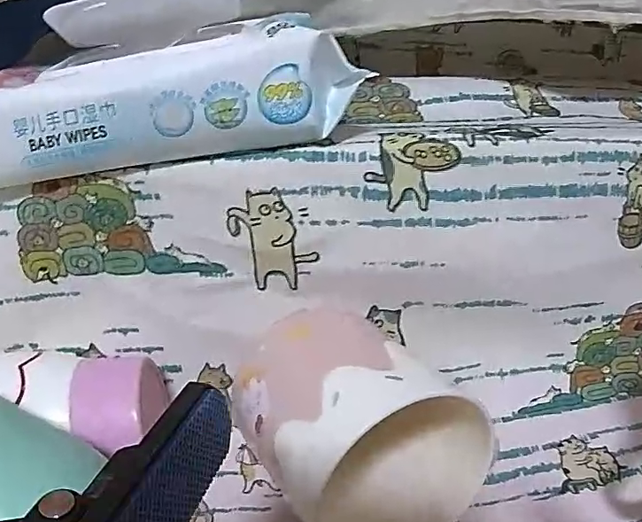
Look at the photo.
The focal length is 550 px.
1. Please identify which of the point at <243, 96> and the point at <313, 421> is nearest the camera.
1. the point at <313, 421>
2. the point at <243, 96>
1
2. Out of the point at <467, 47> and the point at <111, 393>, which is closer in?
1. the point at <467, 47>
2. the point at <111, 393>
2
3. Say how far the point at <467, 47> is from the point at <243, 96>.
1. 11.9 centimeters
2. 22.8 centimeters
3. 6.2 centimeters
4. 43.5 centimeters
2
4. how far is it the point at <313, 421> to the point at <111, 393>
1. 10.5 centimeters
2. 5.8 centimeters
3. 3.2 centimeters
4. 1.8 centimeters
1
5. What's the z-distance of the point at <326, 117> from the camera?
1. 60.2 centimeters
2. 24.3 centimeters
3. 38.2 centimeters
2
